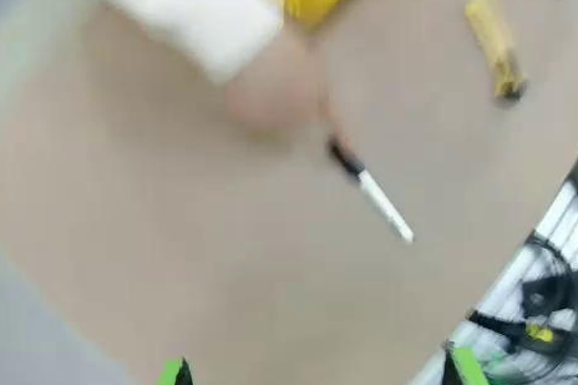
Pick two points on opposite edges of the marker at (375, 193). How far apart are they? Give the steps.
Physical span ≈ 13.6 cm
Opposite edges: (330, 140), (413, 238)
Apparent span = √((413 - 330)² + (238 - 140)²) = 128 px
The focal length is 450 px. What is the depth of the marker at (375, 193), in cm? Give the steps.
Distance from the camera = focal length · physical span / apparent span = 450 · 13.6 / 128 = 47.8 cm
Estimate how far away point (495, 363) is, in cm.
60.7
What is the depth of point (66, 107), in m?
0.463
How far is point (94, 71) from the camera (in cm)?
46.3
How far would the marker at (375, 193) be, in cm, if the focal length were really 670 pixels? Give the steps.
Distance from the camera = focal length · physical span / apparent span = 670 · 13.6 / 128 = 71.2 cm
